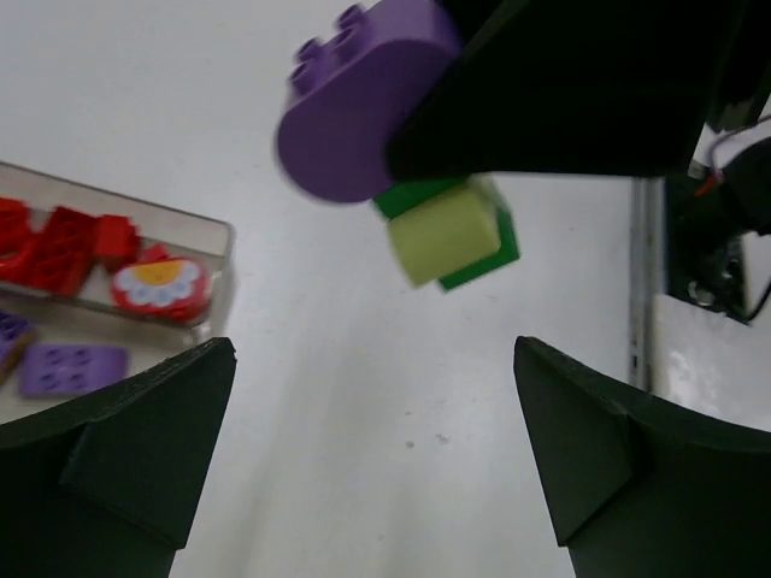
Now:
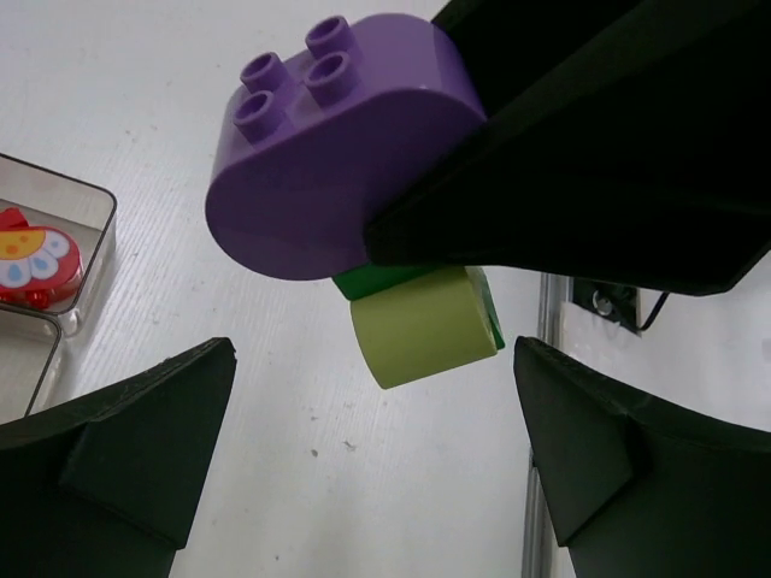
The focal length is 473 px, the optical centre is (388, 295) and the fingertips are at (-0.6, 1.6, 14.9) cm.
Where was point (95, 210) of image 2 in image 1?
[217, 239]
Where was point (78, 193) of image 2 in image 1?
[203, 227]
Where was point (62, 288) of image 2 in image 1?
[195, 305]
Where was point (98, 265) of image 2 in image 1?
[221, 285]
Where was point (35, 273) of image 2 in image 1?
[176, 295]
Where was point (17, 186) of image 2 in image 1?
[159, 226]
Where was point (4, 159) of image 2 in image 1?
[148, 206]
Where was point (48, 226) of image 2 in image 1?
[184, 257]
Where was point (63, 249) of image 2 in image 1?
[195, 274]
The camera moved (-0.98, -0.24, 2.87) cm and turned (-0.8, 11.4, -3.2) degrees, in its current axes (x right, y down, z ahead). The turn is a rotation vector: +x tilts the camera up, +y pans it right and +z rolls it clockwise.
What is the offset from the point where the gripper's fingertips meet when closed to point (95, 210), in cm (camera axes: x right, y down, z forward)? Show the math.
Match in image 1: (217, 239)
Lens distortion: small
Without the rotation = (217, 239) rotated by (0.8, -11.4, 3.2) degrees = (104, 213)
Shift in x = 104 − 95 = 9 px, too small to triangulate
Depth by eye ≈ 28.7 cm
Right of the camera ≈ -18.0 cm
Down from the camera ≈ -5.3 cm
Offset = (right, down, depth) − fingertips = (-18.0, -5.3, 28.7) − (-0.6, 1.6, 14.9) = (-17.4, -6.9, 13.8) cm
Would closing now pinch that exact spot? no
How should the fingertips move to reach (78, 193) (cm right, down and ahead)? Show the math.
Match in image 1: (203, 227)
Lens distortion: small, but there's too little parallax to triangulate reliably
Depth by eye ≈ 27.2 cm
Right of the camera ≈ -18.1 cm
Down from the camera ≈ -6.0 cm
Offset = (right, down, depth) − fingertips = (-18.1, -6.0, 27.2) − (-0.6, 1.6, 14.9) = (-17.5, -7.6, 12.3) cm
Would closing now pinch that exact spot? no
